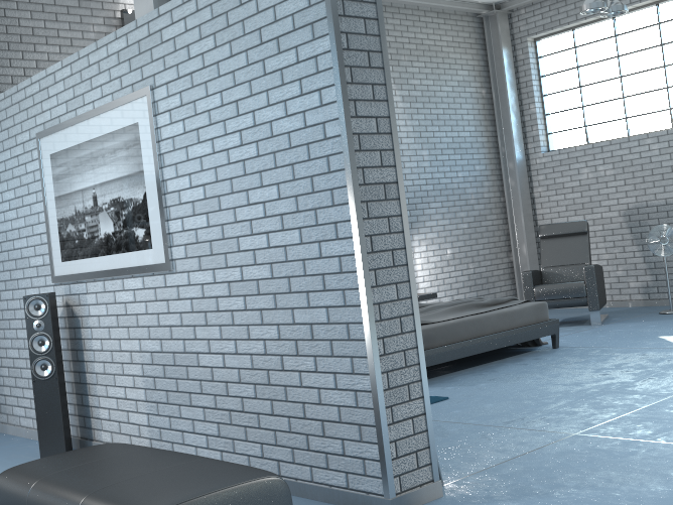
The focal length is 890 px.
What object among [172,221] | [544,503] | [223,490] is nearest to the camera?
[223,490]

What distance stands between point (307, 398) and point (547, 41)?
875 cm

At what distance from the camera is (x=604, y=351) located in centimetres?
761

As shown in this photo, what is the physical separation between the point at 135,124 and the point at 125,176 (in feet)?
1.06

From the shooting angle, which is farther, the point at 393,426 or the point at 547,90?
the point at 547,90

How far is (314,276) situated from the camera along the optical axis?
3.95 meters

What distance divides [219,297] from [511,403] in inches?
89.7

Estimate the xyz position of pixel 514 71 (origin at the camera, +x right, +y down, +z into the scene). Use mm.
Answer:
(2294, -2348, 11656)

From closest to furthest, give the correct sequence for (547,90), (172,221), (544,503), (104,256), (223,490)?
(223,490)
(544,503)
(172,221)
(104,256)
(547,90)

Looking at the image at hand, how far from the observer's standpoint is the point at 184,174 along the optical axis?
4.63m

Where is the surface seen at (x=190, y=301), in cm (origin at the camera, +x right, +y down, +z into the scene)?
(-77, 26, 469)

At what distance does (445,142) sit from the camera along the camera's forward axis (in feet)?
36.5

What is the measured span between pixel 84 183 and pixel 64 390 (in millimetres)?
1343

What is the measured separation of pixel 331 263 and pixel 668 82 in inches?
313

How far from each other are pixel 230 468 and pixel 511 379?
3.74 metres

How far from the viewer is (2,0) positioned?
7371 millimetres

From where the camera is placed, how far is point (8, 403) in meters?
6.65

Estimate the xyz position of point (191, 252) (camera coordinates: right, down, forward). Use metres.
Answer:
(-0.76, 0.00, 4.64)

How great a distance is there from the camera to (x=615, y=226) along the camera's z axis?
431 inches

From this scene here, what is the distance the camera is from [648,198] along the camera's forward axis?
1062 centimetres

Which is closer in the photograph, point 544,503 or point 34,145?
point 544,503

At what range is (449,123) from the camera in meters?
11.2

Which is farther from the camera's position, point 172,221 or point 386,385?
point 172,221
